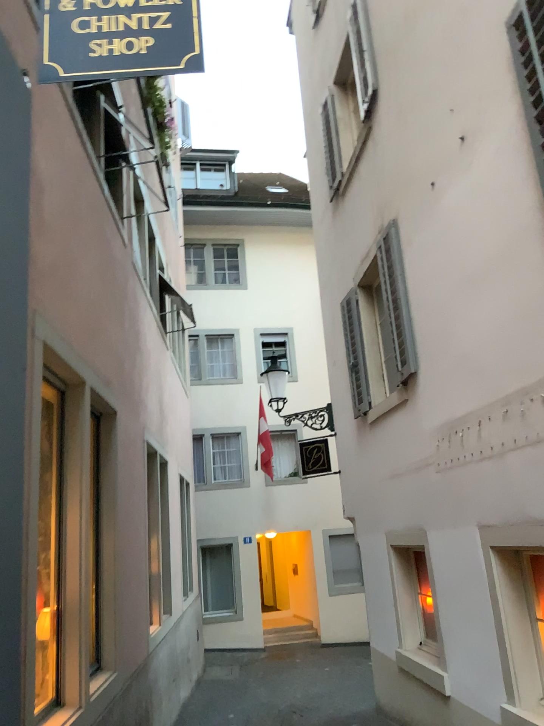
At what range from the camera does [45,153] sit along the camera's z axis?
359cm

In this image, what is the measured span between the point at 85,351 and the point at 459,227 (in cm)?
289

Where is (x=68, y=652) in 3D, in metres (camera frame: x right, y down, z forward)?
(-1.24, 1.81, 3.70)

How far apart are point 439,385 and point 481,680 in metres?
2.18

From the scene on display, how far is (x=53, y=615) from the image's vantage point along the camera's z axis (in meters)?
3.82

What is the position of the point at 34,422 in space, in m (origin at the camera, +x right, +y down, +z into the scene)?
(-1.09, 0.31, 2.78)

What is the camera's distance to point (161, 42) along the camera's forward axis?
2645 mm

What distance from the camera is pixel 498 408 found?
4008 mm

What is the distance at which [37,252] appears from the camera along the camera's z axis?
3357 millimetres

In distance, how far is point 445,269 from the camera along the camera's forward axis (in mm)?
4773

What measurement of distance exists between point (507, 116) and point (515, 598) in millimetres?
3173

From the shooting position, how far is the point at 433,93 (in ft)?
16.3

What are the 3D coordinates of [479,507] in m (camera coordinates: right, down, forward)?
(1.49, 1.09, 4.33)

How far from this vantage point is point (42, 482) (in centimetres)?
395

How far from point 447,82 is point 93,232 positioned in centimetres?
302

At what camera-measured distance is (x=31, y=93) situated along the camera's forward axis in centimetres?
344
